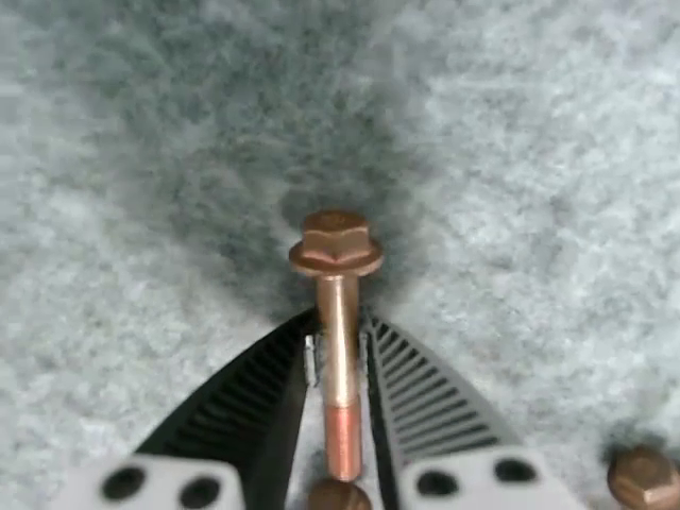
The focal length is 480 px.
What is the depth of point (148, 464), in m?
0.074
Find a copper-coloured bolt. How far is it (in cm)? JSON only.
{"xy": [334, 493], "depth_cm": 13.1}
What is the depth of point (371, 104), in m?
0.101
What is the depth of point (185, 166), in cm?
10.3
